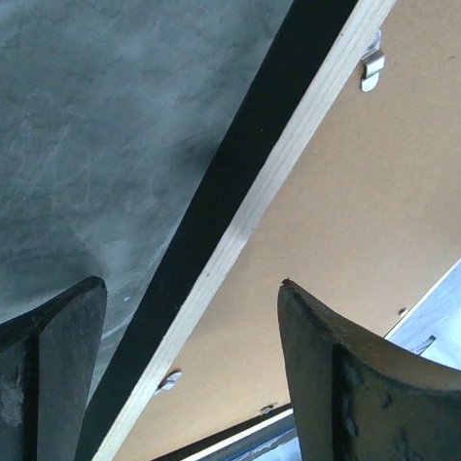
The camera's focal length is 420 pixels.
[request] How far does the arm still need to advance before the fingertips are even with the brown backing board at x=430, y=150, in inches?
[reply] About 3.9 in.
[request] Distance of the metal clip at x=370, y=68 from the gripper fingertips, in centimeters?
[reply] About 9.9 cm.
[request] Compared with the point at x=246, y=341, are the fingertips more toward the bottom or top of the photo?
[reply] Top.
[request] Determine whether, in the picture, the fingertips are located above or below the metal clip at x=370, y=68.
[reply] Below.
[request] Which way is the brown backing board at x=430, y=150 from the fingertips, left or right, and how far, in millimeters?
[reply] Right 126 mm.
